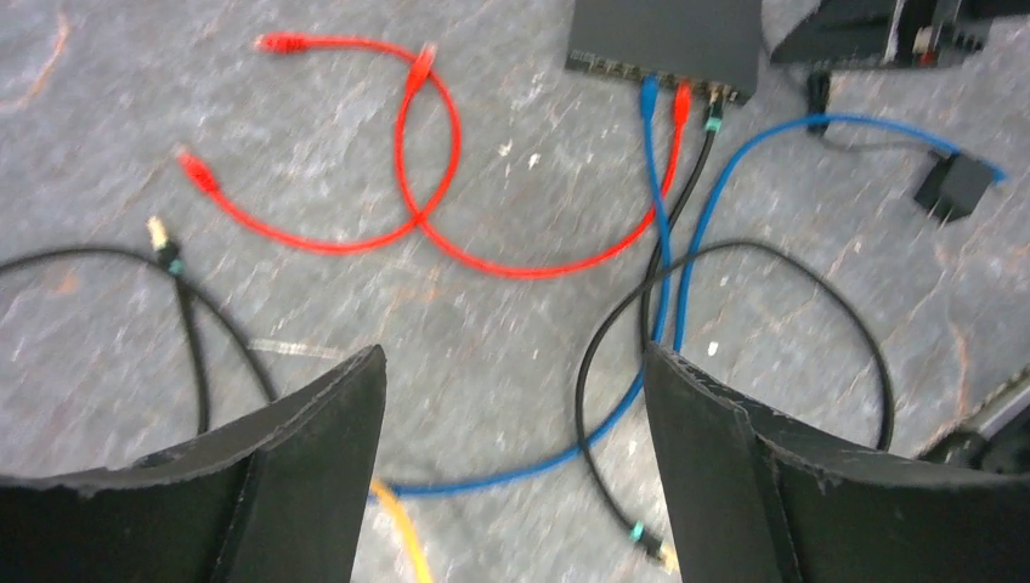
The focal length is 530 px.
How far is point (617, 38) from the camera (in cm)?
43.0
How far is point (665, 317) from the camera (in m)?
0.40
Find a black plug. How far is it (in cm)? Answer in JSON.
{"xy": [960, 179], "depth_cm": 42.8}
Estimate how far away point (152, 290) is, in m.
0.37
